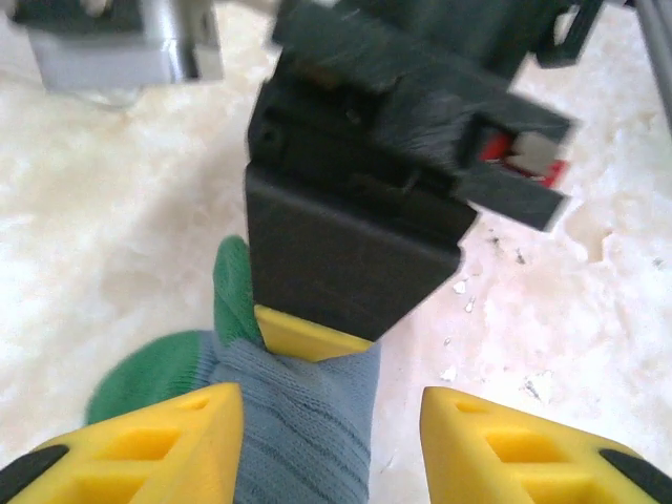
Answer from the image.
**tcp to the grey-blue fabric at (303, 421) along the approach axis, how far**
0.021 m.

**The grey-blue fabric at (303, 421) is the target. How far do I shift sideways and vertically to align?**
Left by 0.009 m / down by 0.028 m.

